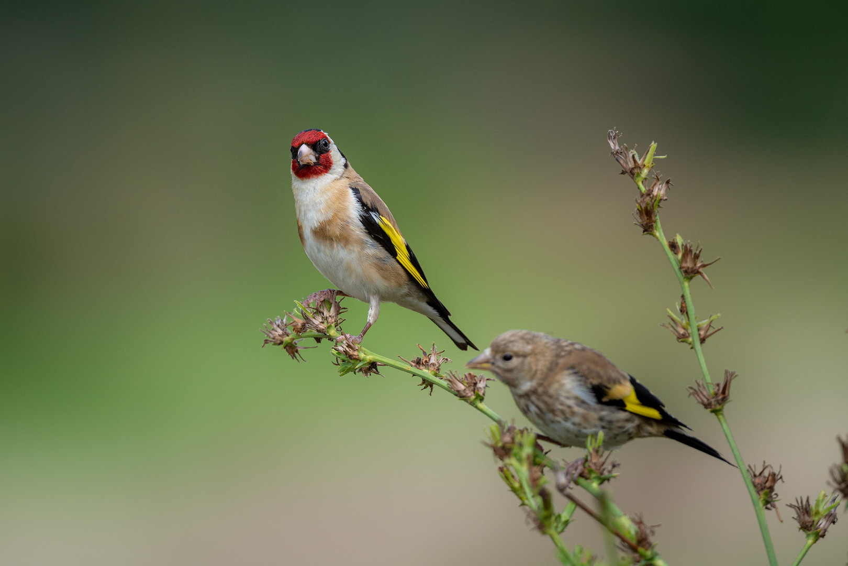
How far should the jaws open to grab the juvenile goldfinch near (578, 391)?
Approximately 4 cm
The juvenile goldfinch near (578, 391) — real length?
Approximately 12 cm
